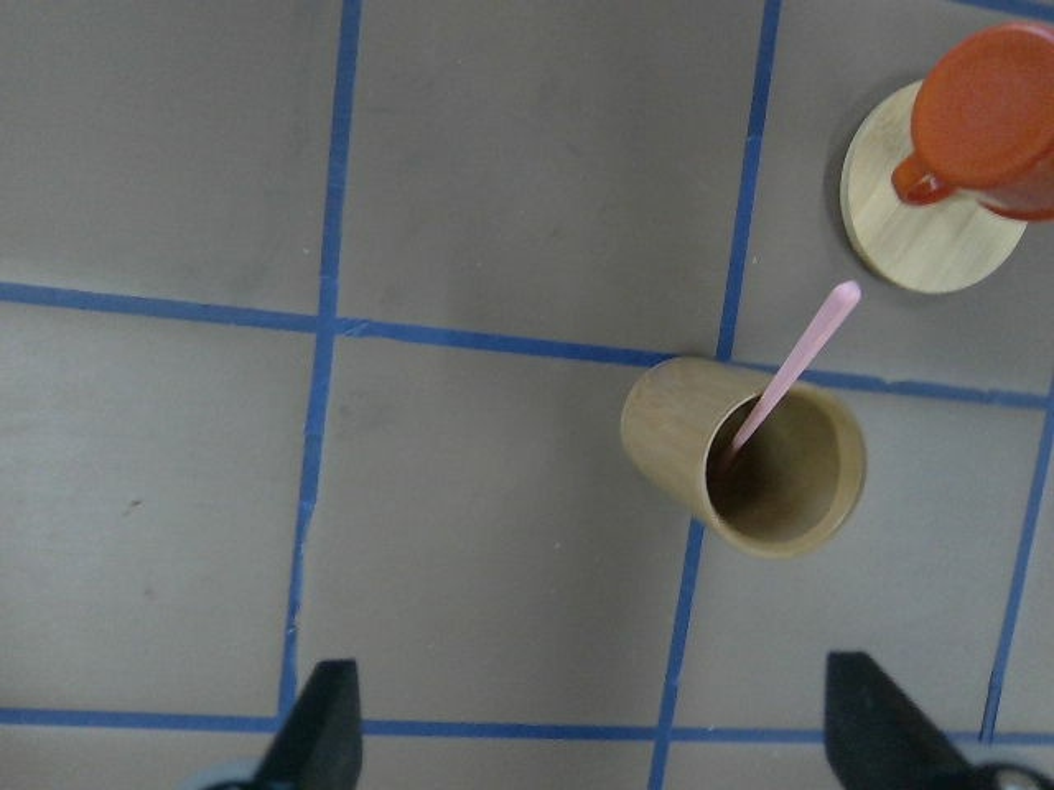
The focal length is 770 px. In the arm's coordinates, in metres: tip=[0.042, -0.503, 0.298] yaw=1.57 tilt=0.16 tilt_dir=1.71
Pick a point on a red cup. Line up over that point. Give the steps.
Red cup: at (997, 107)
Spot straight below the gripper: (474, 450)
Error right in the image ≈ 0.206 m
Error up in the image ≈ 0.156 m
Image right, in the arm's axes = (cos(yaw), sin(yaw)) = (cos(1.57), sin(1.57)) = (0.001, 1.000)
Image up, in the arm's axes = (-sin(yaw), cos(yaw)) = (-1.000, 0.001)
Move = error right * image right + error up * image up = 0.206 * (0.001, 1.000) + 0.156 * (-1.000, 0.001) = (-0.156, 0.206) m
New position = tip + move = (0.042, -0.503) + (-0.156, 0.206) = (-0.114, -0.297) m
Length of the move = sqrt((-0.156)^2 + 0.206^2) = 0.258 m
Lined up before the move (within 0.02 m)? 0.258 >= 0.02, so no
